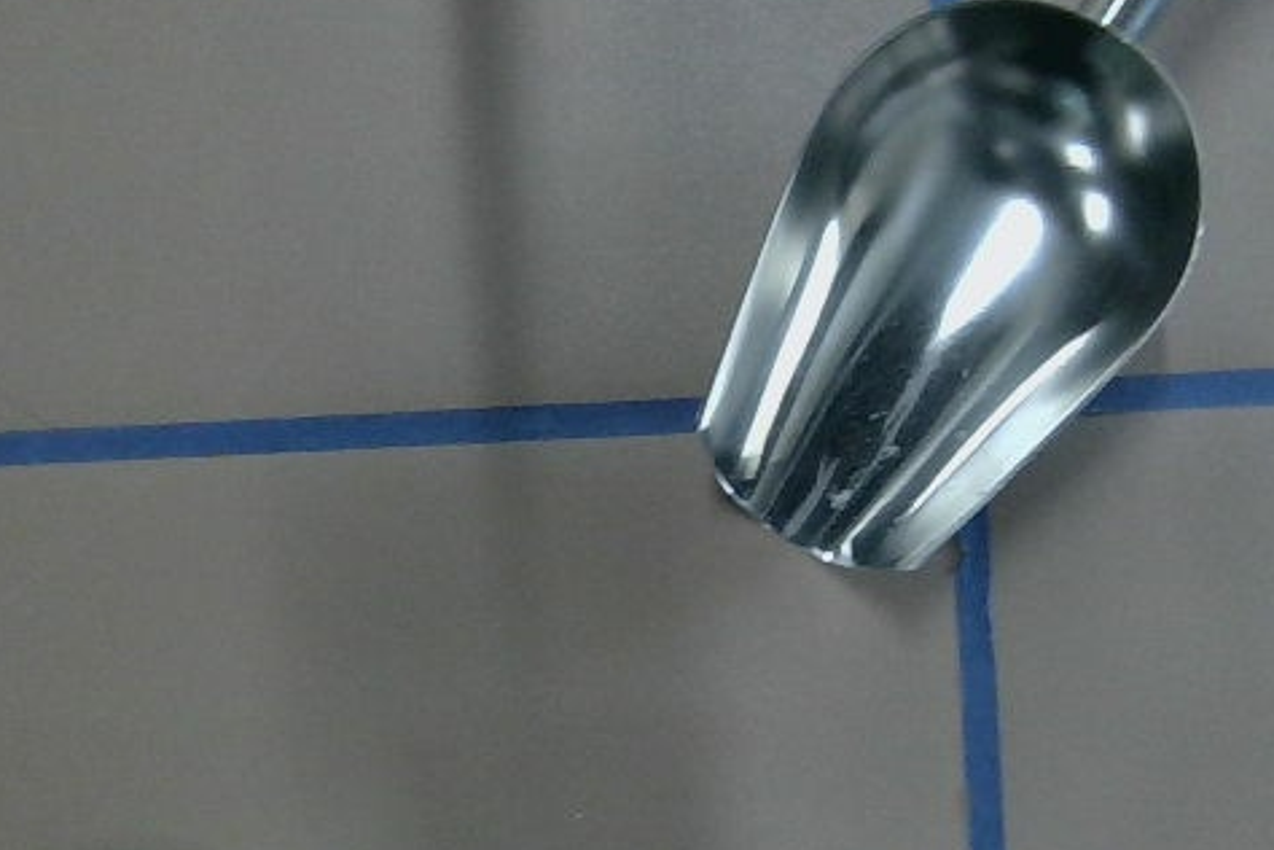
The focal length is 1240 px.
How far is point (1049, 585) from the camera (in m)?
0.338
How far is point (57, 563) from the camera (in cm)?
36.0
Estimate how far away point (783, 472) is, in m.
0.331
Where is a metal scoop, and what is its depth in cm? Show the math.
Pixel: (987, 229)
Opposite edges: (817, 121), (1178, 280)
Span in pixels = √((1178 − 817)² + (280 − 121)²) = 394 px
Actual span ≈ 9.6 cm
Distance = focal length × actual span ÷ span in pixels = 1240 × 9.6 ÷ 394 = 30.2 cm
